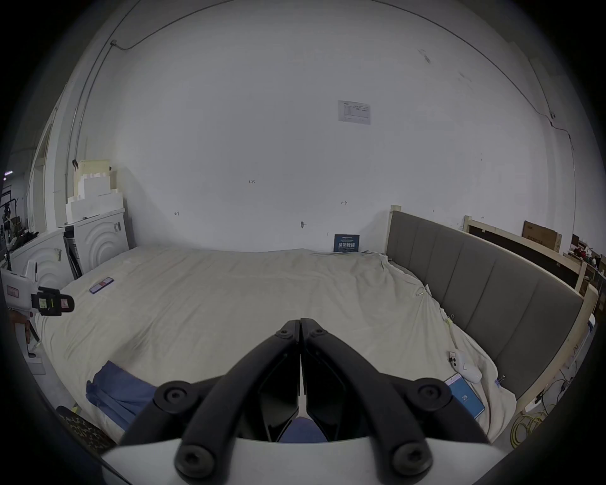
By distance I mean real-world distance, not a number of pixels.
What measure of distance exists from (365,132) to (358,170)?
284 millimetres

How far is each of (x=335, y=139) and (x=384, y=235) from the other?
0.753m

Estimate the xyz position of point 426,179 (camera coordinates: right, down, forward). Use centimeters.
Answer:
(92.4, -47.9, 108.9)

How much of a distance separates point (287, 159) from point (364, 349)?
1087mm

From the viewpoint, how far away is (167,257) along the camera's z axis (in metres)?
0.965

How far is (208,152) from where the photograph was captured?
104.1 centimetres

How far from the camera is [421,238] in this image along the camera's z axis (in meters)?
0.723

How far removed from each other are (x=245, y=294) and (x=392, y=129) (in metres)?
1.350

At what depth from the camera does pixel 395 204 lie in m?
1.154

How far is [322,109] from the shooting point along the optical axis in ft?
3.170

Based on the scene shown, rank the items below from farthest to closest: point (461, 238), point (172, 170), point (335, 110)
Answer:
point (172, 170), point (335, 110), point (461, 238)

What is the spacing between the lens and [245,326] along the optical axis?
504 mm

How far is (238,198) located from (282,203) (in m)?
0.306

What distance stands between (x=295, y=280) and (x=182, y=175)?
1131 millimetres

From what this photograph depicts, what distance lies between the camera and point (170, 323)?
1.479 ft

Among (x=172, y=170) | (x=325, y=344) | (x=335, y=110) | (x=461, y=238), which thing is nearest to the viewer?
(x=325, y=344)

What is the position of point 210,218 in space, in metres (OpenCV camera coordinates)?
(-0.677, -0.176, 1.180)

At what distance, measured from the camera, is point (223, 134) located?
39.65 inches

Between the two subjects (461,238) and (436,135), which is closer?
(461,238)

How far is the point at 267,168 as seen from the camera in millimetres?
1087

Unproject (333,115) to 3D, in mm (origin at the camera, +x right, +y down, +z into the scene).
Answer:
(195, -838, 981)

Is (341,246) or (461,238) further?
(341,246)

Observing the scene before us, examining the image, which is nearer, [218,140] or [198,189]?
[218,140]
